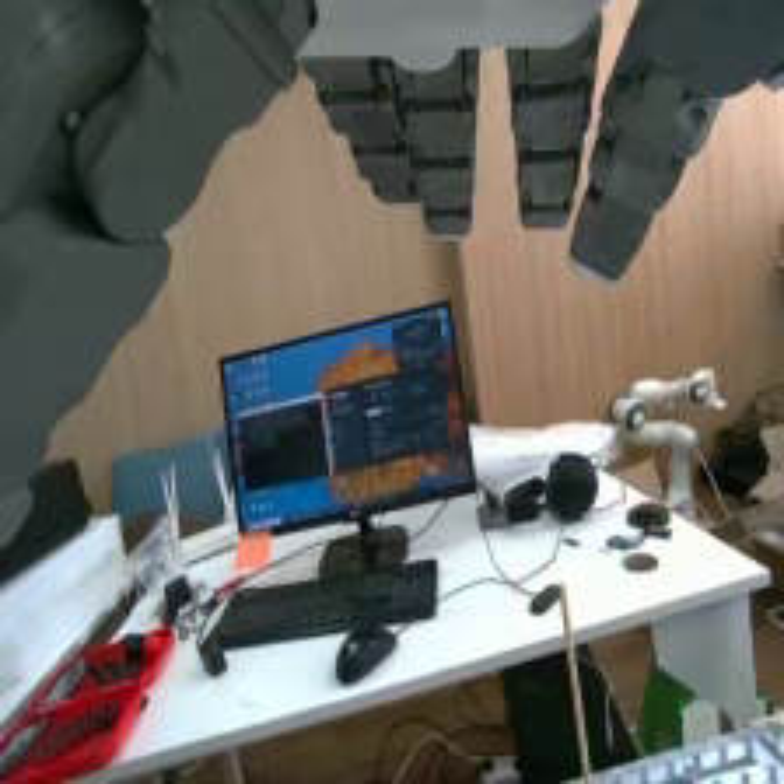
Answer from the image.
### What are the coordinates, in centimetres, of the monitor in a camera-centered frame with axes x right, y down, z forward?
[-8.6, 5.3, 107.8]

